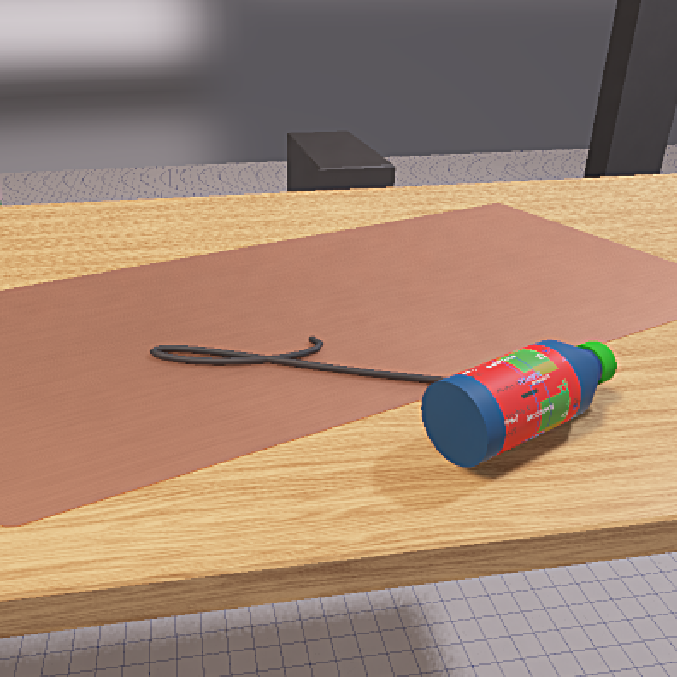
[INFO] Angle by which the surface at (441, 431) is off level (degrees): 90
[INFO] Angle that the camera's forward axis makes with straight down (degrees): 62
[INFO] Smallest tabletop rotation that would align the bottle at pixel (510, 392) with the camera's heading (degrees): 52
